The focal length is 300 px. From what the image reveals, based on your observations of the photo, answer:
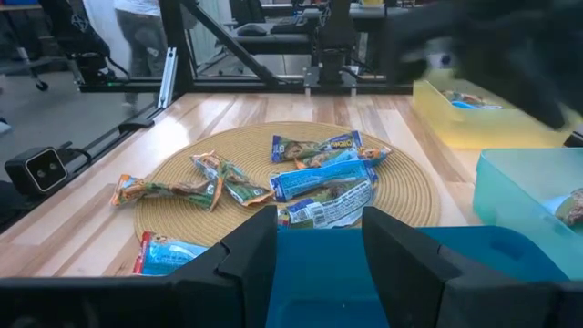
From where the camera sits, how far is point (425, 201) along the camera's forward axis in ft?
1.125

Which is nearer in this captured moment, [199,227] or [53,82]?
[199,227]

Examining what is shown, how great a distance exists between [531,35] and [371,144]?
0.956 ft

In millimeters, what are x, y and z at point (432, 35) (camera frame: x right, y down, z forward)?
(94, -87, 196)

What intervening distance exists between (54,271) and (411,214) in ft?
1.162

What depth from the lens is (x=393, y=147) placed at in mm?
467

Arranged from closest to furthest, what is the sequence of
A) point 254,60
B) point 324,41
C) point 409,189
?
point 409,189 → point 324,41 → point 254,60

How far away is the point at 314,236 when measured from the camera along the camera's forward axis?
8.72 inches

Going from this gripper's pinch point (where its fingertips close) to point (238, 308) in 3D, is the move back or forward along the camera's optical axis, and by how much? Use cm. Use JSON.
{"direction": "back", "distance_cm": 5.1}

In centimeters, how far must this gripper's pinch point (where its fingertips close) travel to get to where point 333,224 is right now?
19.2

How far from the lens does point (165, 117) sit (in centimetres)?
60.1

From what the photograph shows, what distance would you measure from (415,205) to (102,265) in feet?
1.073

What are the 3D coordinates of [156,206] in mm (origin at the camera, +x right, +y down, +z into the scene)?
(-158, 48, 342)

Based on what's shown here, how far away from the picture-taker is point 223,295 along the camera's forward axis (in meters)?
0.050

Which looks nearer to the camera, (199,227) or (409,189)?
(199,227)

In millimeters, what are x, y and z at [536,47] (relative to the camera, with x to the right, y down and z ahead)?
(158, -76, 190)

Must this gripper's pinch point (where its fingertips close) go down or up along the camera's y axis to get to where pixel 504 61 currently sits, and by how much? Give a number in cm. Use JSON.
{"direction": "up", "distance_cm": 9.0}

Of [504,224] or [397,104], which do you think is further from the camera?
[397,104]

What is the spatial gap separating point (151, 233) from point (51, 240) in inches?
5.16

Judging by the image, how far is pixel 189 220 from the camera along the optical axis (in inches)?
12.70

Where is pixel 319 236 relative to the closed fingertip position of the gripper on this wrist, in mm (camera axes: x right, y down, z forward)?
(10, 35, 112)

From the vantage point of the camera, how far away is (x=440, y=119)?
1.624ft

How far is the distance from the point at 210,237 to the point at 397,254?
255 mm

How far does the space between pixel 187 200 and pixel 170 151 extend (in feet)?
0.491

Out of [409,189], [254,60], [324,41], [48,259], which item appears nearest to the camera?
[48,259]

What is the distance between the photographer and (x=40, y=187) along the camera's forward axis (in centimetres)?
35.3

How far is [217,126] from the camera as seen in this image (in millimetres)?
560
